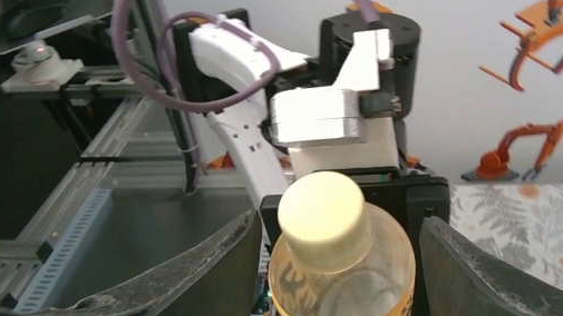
> How far is the small pale round plastic cap from where the fingertips are (centimeters)?
1.1 cm.
